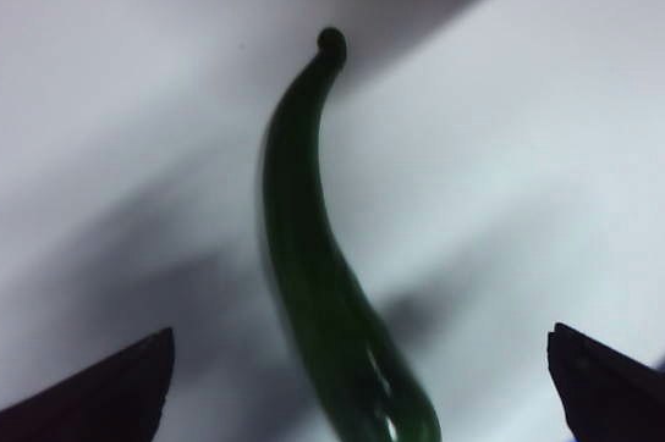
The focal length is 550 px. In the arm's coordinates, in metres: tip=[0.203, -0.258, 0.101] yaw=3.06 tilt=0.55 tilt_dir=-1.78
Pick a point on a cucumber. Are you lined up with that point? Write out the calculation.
Cucumber: at (331, 293)
Going straight down, the gripper lands at: (354, 343)
Error right in the image ≈ -0.006 m
Error up in the image ≈ 0.017 m
Image right, in the arm's axes = (cos(yaw), sin(yaw)) = (cos(3.06), sin(3.06)) = (-0.997, 0.082)
Image up, in the arm's axes = (-sin(yaw), cos(yaw)) = (-0.082, -0.997)
Move = error right * image right + error up * image up = -0.006 * (-0.997, 0.082) + 0.017 * (-0.082, -0.997) = (0.005, -0.017) m
Target = tip + move = (0.203, -0.258) + (0.005, -0.017) = (0.208, -0.275) m
Distance to move = sqrt(0.005^2 + (-0.017)^2) = 0.018 m
Lined up (within 0.02 m)? 0.018 < 0.02, so yes
